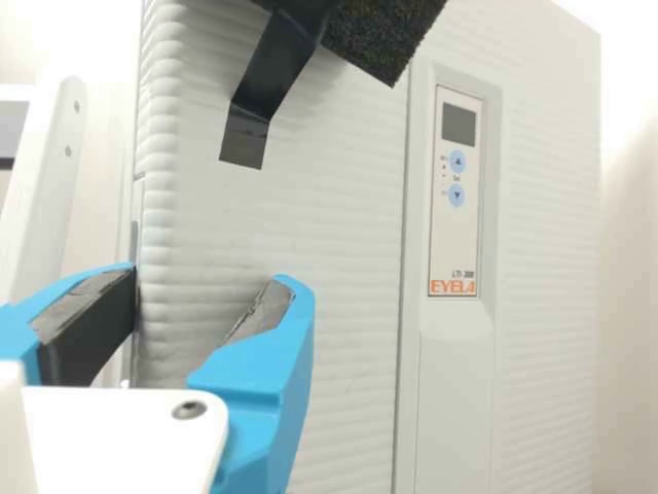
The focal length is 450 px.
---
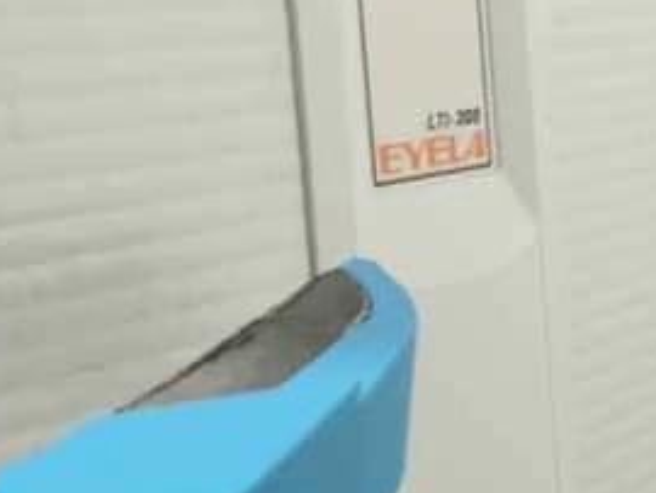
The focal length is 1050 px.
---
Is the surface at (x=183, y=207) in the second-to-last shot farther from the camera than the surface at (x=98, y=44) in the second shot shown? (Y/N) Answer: N.
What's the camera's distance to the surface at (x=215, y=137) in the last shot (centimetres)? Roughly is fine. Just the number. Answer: 16
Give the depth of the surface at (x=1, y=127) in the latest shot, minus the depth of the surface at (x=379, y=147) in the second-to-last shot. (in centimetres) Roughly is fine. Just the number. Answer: -3
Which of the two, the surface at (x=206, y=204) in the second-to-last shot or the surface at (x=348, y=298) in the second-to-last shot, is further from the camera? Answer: surface at (x=348, y=298) in the second-to-last shot
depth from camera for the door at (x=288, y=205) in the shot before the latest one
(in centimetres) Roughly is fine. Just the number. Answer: 14
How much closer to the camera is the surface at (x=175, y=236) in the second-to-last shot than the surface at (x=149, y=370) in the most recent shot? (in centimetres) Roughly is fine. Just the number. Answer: 3
